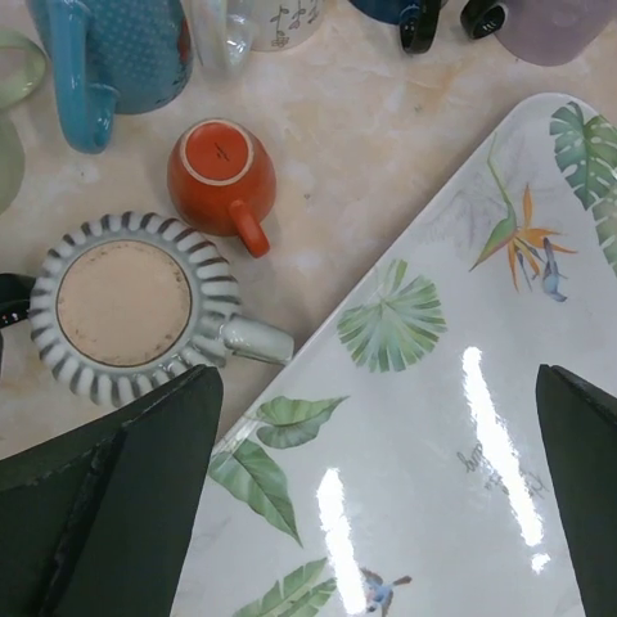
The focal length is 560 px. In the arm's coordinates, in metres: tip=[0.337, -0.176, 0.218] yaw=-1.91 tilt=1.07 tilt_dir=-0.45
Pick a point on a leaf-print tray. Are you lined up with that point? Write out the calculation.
Leaf-print tray: at (377, 513)
Going straight down, the gripper lands at: (314, 399)
Error right in the image ≈ 0.040 m
Error up in the image ≈ -0.068 m
Image right, in the arm's axes = (cos(yaw), sin(yaw)) = (cos(-1.91), sin(-1.91)) = (-0.333, -0.943)
Image up, in the arm's axes = (-sin(yaw), cos(yaw)) = (0.943, -0.333)
Move = error right * image right + error up * image up = 0.040 * (-0.333, -0.943) + (-0.068) * (0.943, -0.333) = (-0.077, -0.015) m
New position = tip + move = (0.337, -0.176) + (-0.077, -0.015) = (0.260, -0.191) m
Distance to move = sqrt((-0.077)^2 + (-0.015)^2) = 0.078 m
Lined up (within 0.02 m)? 0.078 >= 0.02, so no
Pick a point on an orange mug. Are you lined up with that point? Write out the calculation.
Orange mug: at (221, 176)
Going straight down, the gripper lands at: (314, 399)
Error right in the image ≈ -0.056 m
Error up in the image ≈ 0.115 m
Image right, in the arm's axes = (cos(yaw), sin(yaw)) = (cos(-1.91), sin(-1.91)) = (-0.333, -0.943)
Image up, in the arm's axes = (-sin(yaw), cos(yaw)) = (0.943, -0.333)
Move = error right * image right + error up * image up = -0.056 * (-0.333, -0.943) + 0.115 * (0.943, -0.333) = (0.127, 0.015) m
New position = tip + move = (0.337, -0.176) + (0.127, 0.015) = (0.464, -0.161) m
Distance to move = sqrt(0.127^2 + 0.015^2) = 0.128 m
Lined up (within 0.02 m)? 0.128 >= 0.02, so no
